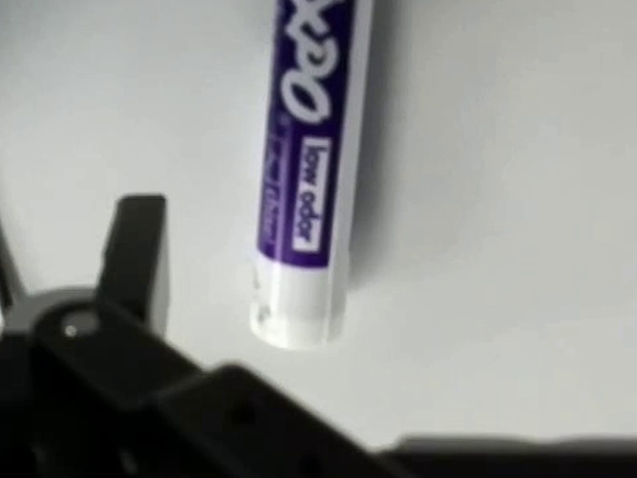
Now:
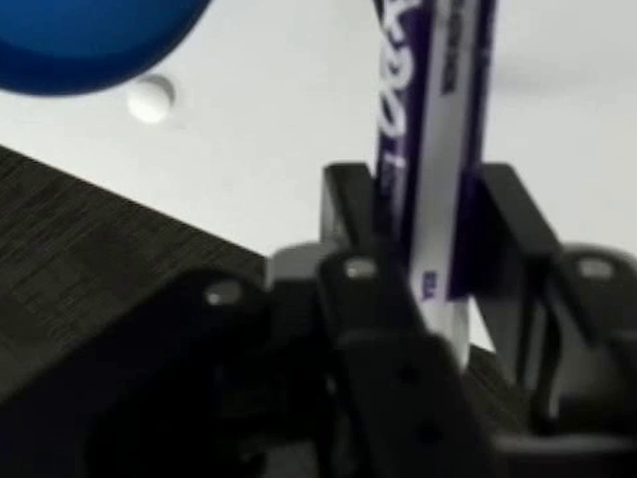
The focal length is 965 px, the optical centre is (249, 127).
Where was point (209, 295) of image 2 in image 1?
on the gripper
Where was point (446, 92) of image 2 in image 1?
moved
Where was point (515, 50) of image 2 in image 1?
hidden
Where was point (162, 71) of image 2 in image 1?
out of view
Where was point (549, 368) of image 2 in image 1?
on the gripper
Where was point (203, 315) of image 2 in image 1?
on the gripper
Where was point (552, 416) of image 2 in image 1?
on the gripper
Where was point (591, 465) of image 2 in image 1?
on the gripper
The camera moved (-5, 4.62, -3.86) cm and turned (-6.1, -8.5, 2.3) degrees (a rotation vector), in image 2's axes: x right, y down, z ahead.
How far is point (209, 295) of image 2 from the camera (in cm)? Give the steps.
In image 1: it moves with the camera, so can't triangulate
Depth by eye ≈ 11.8 cm
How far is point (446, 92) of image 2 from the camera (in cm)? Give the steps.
In image 1: it moved, so can't triangulate
Depth by eye ≈ 14.3 cm
